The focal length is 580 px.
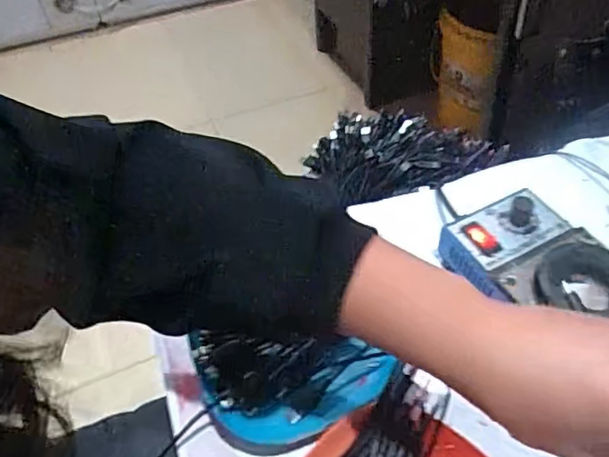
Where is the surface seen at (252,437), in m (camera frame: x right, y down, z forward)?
(-0.032, 0.131, 0.395)

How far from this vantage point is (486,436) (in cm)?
39.4

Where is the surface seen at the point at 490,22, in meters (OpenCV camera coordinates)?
(0.372, -0.413, 1.102)

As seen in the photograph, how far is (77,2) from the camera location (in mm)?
1672

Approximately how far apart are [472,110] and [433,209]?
77.1 cm

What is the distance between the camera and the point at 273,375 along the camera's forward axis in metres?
0.42

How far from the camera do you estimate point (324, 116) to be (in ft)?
5.05

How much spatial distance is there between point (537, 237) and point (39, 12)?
66.59 inches

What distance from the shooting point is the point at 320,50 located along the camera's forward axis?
62.86 inches

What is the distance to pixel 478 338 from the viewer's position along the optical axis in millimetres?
267

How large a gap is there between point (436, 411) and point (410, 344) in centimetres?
11.9

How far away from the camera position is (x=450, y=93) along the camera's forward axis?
4.190 ft

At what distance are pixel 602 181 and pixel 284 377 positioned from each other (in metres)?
0.35

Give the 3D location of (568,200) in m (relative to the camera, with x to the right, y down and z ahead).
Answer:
(0.253, -0.029, 0.545)

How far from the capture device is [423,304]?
0.28 metres

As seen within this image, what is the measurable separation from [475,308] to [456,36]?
1.03 metres

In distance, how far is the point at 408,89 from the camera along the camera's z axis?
4.893ft
